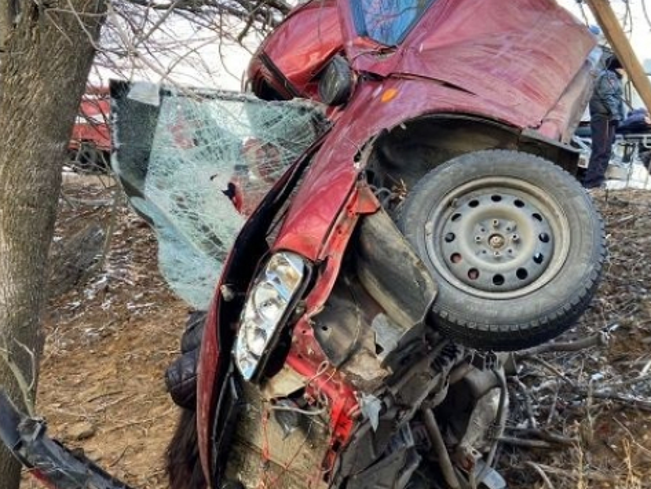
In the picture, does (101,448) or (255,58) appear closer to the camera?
(255,58)

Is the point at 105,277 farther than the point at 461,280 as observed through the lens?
Yes

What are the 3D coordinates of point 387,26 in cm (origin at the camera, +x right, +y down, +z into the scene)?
(26, -92, 347)

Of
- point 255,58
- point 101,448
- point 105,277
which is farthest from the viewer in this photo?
point 105,277

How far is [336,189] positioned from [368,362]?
1.96ft

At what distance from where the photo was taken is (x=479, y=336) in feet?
8.88

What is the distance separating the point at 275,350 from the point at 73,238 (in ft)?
21.5

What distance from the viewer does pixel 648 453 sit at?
12.1 ft

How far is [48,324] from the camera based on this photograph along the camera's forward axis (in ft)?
25.3

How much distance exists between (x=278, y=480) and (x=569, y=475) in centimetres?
149

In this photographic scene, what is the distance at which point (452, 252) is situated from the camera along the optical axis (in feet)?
9.18

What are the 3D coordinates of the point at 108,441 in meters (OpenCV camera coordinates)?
(-1.40, 1.27, 5.34)

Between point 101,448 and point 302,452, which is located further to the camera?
point 101,448

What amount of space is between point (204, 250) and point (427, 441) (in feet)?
6.02

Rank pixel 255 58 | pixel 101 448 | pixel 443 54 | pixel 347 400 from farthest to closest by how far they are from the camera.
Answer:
pixel 101 448
pixel 255 58
pixel 443 54
pixel 347 400

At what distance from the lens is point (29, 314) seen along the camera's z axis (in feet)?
10.3

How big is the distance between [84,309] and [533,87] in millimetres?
5819

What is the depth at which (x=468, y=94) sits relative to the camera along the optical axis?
306 centimetres

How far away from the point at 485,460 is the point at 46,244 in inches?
77.9

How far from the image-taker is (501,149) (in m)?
3.02

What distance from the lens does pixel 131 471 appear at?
4847 mm

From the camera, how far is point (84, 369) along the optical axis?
6720mm

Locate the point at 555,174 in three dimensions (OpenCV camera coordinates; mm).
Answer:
(792, -241, 2805)
